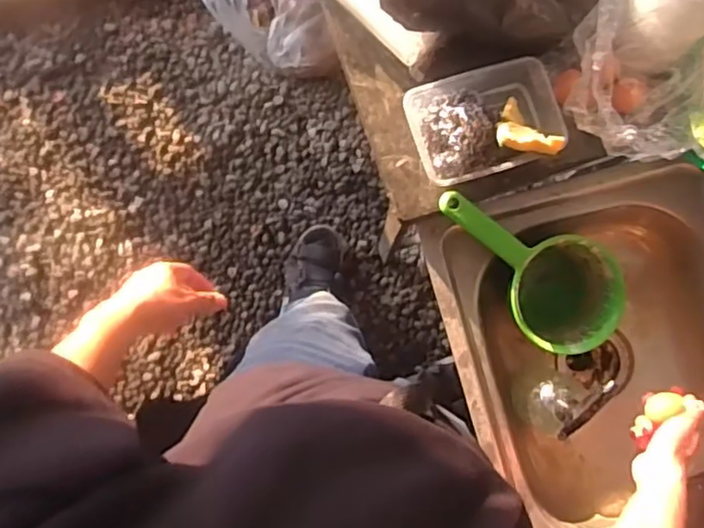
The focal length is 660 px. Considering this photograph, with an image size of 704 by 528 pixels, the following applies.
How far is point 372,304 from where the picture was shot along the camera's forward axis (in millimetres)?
1489

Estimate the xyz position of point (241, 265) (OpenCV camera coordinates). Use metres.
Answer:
(-0.234, 0.001, 1.527)

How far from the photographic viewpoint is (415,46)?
2.523 feet

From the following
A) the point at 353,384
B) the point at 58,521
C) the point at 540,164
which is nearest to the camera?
the point at 58,521

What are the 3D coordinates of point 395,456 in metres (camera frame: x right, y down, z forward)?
(0.028, 0.116, 0.406)

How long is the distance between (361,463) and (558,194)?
519mm

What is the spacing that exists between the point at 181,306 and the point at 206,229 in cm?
84.9

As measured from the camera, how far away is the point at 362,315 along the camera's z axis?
1.490 meters

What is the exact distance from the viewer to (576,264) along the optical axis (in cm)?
86.2

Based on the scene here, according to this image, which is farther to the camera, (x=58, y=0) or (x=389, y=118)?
(x=58, y=0)

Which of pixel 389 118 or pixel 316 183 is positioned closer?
pixel 389 118

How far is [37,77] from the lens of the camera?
1576mm

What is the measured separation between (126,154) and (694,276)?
122.3 centimetres

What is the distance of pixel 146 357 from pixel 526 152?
3.508 feet

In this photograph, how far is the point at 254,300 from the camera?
1.515 metres

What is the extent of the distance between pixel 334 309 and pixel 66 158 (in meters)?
0.892

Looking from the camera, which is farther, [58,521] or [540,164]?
[540,164]

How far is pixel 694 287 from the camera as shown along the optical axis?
830 mm

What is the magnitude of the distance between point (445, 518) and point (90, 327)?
390mm

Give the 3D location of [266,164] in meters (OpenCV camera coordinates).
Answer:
(-0.184, -0.228, 1.544)

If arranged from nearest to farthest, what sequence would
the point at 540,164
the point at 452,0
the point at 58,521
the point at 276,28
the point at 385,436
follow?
the point at 58,521 → the point at 385,436 → the point at 452,0 → the point at 540,164 → the point at 276,28

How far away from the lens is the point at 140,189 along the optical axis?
1542mm

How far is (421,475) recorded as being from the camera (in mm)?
401
